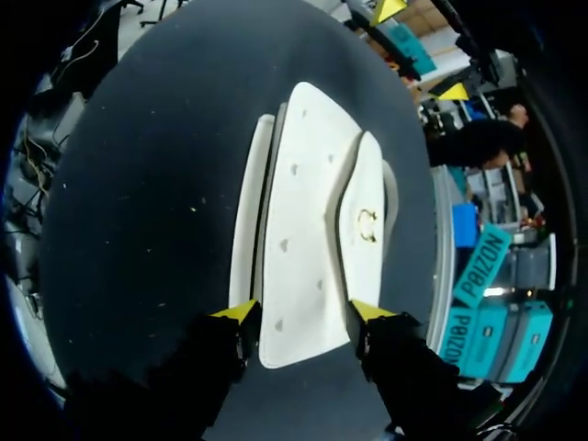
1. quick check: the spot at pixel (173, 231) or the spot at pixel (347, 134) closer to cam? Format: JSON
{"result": "spot at pixel (173, 231)"}
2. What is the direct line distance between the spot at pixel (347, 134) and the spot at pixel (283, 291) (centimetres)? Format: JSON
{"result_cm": 13.7}
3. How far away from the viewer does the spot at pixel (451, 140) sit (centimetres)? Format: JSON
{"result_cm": 112.6}
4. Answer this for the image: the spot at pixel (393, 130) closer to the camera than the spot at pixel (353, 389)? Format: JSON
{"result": false}
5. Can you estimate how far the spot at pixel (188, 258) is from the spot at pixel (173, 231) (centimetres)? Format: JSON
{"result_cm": 2.3}
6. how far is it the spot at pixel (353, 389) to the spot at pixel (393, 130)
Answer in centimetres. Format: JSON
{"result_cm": 48.5}
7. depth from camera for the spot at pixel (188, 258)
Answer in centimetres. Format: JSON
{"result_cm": 12.1}
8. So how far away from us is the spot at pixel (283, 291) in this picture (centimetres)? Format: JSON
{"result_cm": 10.6}
